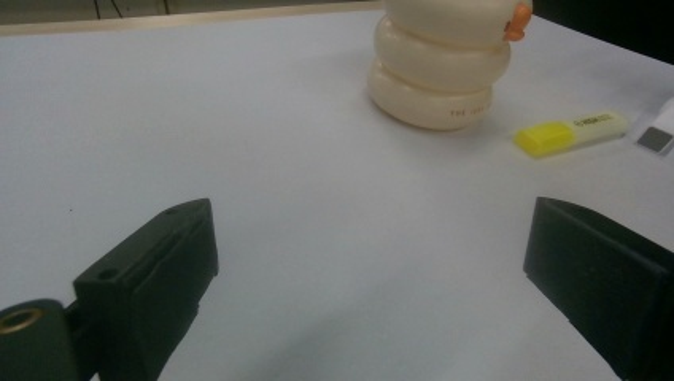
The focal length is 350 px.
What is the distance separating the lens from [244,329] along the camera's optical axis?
14.3 centimetres

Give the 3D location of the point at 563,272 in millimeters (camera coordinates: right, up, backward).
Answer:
(51, -18, -77)

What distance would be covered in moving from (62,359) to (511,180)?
24.8 centimetres

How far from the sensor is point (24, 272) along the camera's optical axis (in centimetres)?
15.0

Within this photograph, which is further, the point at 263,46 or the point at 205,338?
the point at 263,46

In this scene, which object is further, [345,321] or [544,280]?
[345,321]

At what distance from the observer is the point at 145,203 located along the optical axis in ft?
0.60

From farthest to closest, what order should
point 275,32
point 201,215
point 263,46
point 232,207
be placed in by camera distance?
point 275,32 > point 263,46 > point 232,207 > point 201,215

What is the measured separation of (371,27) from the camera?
0.42 m

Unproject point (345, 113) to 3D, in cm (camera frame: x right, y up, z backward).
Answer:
(0.7, 6.1, -27.2)

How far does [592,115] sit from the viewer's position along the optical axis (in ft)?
0.96

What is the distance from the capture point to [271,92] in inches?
11.11

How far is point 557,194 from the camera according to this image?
23.3 centimetres

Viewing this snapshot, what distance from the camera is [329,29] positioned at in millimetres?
406

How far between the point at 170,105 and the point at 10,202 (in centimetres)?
11.2

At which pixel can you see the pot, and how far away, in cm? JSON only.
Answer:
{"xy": [439, 67], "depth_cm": 23.0}

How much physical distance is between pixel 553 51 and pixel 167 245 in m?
0.52

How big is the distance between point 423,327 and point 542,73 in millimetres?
356
